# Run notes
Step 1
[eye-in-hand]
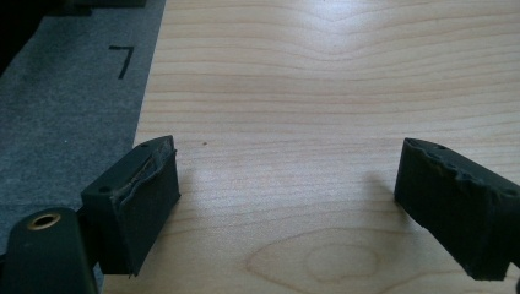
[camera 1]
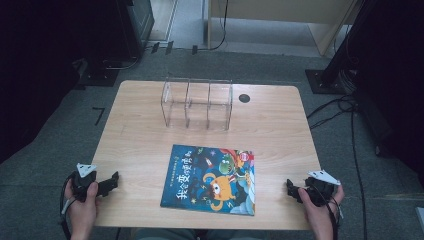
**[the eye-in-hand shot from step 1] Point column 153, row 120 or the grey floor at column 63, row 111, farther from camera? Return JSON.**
{"estimate": "grey floor at column 63, row 111"}

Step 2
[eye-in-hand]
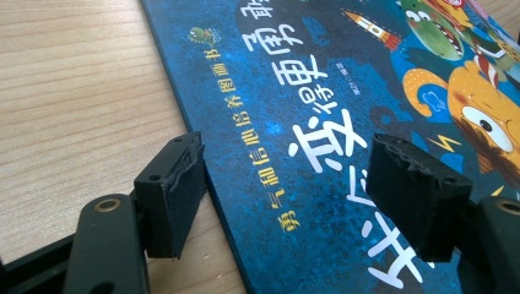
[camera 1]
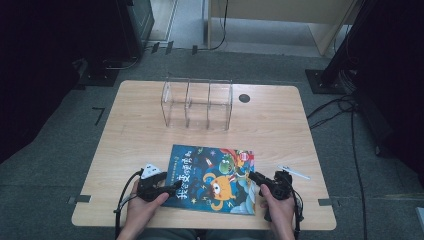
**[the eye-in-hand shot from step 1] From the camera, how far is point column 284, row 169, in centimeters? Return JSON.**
{"estimate_cm": 10.4}

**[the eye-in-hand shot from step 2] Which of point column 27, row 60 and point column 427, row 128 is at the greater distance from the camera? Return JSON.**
{"estimate": "point column 427, row 128"}

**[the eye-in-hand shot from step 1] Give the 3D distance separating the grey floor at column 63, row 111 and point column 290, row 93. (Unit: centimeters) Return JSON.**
{"estimate_cm": 103.8}

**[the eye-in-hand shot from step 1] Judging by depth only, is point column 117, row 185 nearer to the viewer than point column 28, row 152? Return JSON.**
{"estimate": true}

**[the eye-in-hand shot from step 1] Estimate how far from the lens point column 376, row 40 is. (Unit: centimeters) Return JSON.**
{"estimate_cm": 13.6}

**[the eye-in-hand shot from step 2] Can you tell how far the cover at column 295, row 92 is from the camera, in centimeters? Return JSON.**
{"estimate_cm": 12.3}

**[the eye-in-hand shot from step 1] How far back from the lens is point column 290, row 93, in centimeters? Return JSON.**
{"estimate_cm": 12.1}

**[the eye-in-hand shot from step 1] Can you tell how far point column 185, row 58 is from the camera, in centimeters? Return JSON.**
{"estimate_cm": 13.0}

